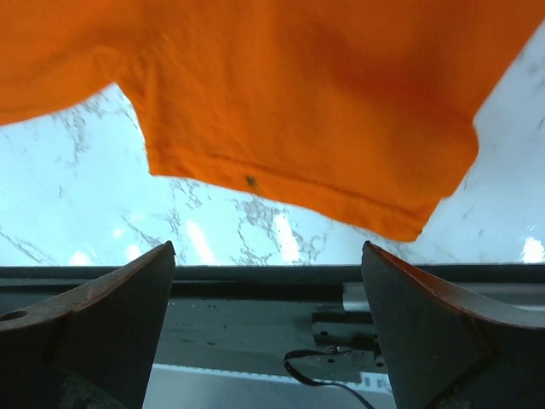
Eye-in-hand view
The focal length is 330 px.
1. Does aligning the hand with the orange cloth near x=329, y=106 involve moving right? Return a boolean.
true
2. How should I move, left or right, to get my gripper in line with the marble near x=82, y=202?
Confirmed: left.
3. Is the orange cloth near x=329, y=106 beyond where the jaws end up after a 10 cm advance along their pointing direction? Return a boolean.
false
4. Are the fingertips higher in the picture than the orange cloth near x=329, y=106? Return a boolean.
False.
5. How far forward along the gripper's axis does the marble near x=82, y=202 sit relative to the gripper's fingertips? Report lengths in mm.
84 mm in the pointing direction.
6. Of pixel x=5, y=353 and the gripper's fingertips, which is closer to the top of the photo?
The gripper's fingertips are nearer the top of the photo than pixel x=5, y=353.
